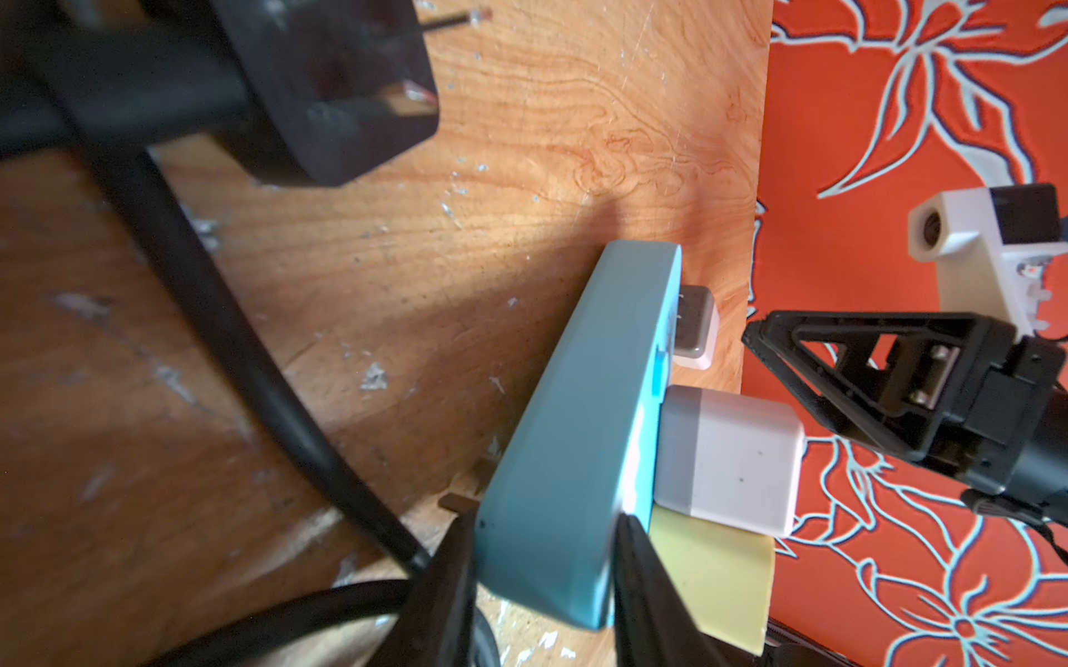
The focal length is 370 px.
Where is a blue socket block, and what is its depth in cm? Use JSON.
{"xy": [573, 476], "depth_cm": 8.7}
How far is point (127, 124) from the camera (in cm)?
4.6
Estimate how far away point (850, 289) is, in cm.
49.8
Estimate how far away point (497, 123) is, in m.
0.10
